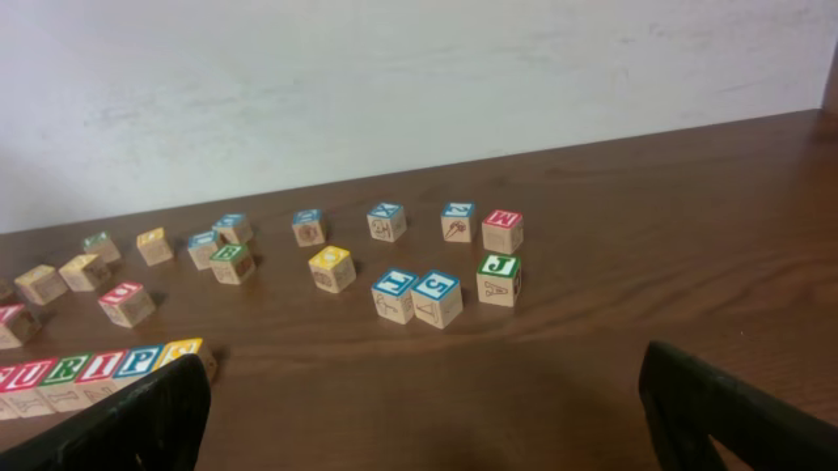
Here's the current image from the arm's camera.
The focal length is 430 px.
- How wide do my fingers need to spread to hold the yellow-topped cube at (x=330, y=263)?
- My estimate is 3.9cm.
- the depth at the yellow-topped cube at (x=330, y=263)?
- The depth is 38.9cm.
